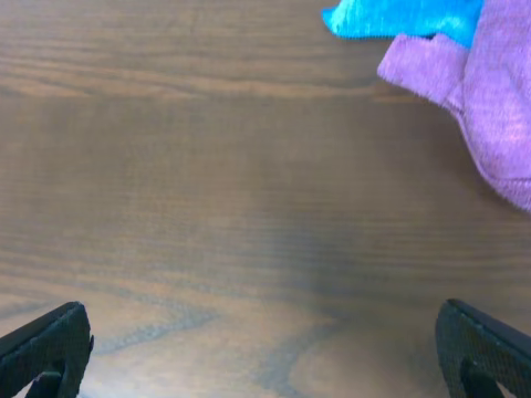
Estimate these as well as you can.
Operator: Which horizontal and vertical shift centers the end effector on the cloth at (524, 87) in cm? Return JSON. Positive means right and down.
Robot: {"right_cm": 16.3, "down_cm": -4.2}
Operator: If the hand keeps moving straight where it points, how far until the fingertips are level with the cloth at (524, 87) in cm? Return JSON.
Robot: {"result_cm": 15.6}
